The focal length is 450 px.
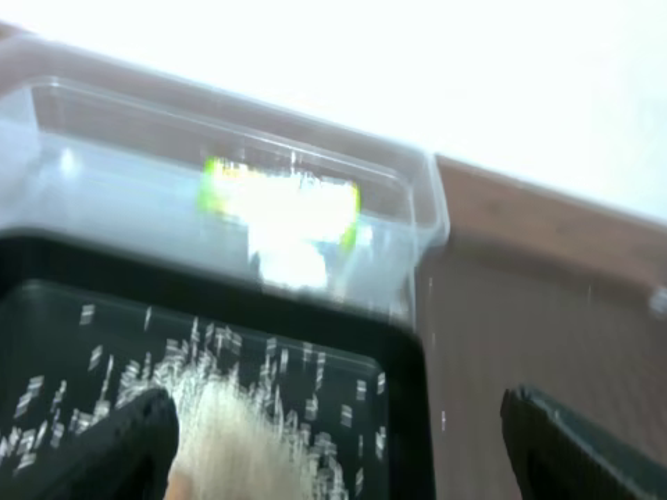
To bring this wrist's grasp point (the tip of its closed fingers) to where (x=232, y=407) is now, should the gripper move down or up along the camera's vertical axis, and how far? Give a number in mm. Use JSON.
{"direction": "down", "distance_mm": 56}

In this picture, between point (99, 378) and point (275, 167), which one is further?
point (275, 167)

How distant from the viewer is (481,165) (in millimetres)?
596

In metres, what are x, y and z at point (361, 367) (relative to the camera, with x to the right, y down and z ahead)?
(0.019, 0.079, 0.305)

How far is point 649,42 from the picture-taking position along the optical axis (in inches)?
19.27

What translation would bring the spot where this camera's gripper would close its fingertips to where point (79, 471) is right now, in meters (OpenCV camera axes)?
(-0.035, -0.003, -0.033)

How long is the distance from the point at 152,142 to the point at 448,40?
341 mm

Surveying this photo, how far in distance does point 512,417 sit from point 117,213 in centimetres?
25.8

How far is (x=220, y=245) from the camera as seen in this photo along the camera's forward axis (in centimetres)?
28.5

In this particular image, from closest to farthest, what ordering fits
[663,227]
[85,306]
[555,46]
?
[85,306]
[555,46]
[663,227]

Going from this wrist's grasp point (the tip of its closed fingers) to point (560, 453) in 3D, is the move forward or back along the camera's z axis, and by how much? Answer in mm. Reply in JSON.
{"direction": "back", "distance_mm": 21}

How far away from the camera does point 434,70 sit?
529mm

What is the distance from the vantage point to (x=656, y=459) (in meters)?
0.309

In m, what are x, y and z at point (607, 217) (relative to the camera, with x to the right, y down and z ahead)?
(0.365, -0.043, 0.593)

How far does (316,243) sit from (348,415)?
0.351 feet

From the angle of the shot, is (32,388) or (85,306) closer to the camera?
(32,388)

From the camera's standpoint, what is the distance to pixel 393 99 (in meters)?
0.553

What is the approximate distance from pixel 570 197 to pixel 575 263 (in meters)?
0.173

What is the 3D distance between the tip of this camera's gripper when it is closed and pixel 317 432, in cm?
18.1

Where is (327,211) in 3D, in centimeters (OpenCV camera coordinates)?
(-0.3, -2.2, 26.0)

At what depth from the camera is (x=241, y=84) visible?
1.834 ft

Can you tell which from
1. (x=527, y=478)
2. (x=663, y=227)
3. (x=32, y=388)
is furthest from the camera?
(x=663, y=227)

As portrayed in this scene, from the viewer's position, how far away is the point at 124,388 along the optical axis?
252 mm

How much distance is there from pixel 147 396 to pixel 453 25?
0.525 meters

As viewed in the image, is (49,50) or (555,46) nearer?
(49,50)

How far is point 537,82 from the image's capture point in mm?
526
